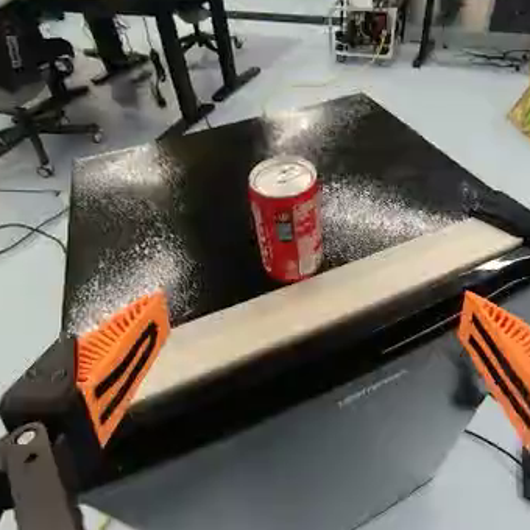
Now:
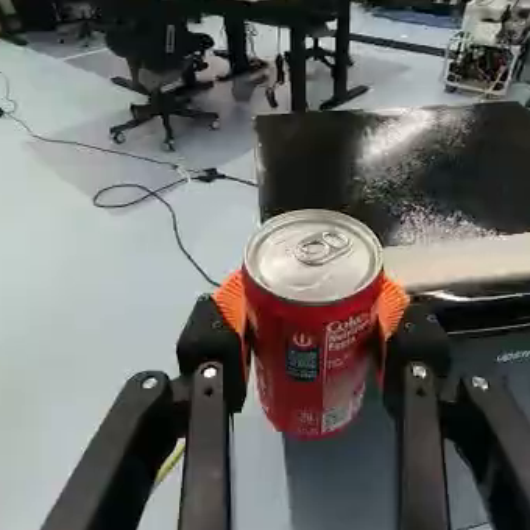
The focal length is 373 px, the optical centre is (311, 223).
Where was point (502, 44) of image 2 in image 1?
[380, 8]
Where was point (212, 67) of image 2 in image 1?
[82, 71]
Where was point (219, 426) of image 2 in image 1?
on the gripper
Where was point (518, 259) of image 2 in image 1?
[342, 297]
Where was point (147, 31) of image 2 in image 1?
out of view
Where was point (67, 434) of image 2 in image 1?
out of view
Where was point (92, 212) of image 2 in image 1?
out of view
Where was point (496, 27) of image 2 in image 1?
out of view
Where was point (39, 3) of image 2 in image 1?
out of view
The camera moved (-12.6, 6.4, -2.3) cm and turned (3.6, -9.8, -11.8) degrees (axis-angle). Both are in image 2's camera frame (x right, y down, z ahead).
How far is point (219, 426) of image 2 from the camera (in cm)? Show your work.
Same point in image 1: it moves with the camera, so can't triangulate
Depth by eye ≈ 10.9 cm
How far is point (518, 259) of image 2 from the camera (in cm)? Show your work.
Same point in image 1: (342, 297)
Lens distortion: small
Without the rotation = (342, 297) rotated by (-3.6, 9.8, 11.8) degrees = (389, 336)
Disparity in x = 389 − 518 = -129 px
Pixels from centre = 389 − 311 = 78 px
Depth = (focal length × move right − pixels from centre × move ahead) ÷ disparity = (373 × (-12.6) − 78 × (-2.3)) ÷ (-129) = (-4699.8 − (-179.4)) ÷ (-129) = -4520.4 ÷ (-129) = 35.0 cm
